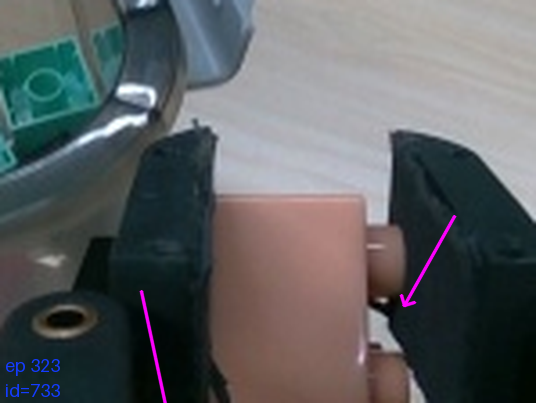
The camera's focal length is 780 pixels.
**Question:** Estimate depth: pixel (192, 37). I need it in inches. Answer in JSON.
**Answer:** {"value_in": 7.1}

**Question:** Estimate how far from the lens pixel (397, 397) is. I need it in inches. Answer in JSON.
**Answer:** {"value_in": 3.8}

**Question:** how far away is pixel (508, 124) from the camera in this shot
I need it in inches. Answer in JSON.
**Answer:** {"value_in": 11.3}

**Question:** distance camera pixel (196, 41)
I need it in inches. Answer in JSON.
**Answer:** {"value_in": 7.1}

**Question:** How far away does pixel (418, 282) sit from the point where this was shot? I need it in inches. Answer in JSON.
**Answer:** {"value_in": 3.7}

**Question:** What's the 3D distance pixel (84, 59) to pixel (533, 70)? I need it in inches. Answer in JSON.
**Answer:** {"value_in": 6.6}

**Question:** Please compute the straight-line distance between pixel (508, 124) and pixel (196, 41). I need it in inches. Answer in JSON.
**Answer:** {"value_in": 5.9}

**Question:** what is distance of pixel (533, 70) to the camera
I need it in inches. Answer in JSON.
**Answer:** {"value_in": 11.8}

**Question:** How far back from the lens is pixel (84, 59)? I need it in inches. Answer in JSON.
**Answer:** {"value_in": 10.8}

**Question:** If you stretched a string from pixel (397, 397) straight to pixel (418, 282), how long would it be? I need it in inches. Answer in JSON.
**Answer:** {"value_in": 0.6}

